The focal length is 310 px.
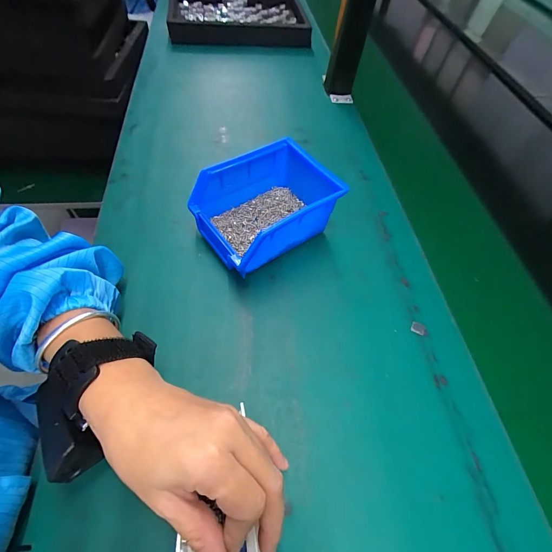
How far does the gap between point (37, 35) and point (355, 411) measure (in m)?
0.661

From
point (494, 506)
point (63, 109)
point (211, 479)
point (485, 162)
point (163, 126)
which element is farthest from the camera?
point (485, 162)

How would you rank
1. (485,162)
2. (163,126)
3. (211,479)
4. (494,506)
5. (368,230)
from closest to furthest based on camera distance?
(211,479), (494,506), (368,230), (163,126), (485,162)

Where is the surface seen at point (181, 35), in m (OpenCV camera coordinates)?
(-0.197, -0.499, 0.636)

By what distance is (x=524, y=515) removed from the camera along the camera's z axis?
236mm

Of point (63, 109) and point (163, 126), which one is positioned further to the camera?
point (63, 109)

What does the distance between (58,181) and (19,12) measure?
31.1 centimetres

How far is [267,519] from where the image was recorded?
0.173 m

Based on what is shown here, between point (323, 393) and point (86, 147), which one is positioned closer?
point (323, 393)

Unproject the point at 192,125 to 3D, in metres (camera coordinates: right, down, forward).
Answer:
(-0.131, -0.236, 0.480)

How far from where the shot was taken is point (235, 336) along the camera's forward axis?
30.4 centimetres

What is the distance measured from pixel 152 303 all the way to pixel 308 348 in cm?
16.2

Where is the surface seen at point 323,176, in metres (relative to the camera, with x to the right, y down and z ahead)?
(0.053, -0.112, 0.344)

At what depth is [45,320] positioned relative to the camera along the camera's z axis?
0.219 metres

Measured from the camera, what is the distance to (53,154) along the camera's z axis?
0.626 m

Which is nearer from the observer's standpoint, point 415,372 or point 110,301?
point 110,301

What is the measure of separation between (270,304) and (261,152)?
0.173 metres

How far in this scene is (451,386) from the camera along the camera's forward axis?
291mm

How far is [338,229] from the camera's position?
0.394 meters

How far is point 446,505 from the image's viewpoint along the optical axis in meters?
0.238

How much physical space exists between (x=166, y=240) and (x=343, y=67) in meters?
0.501

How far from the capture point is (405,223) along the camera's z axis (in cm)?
40.3

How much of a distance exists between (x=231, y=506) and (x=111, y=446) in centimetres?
7.7
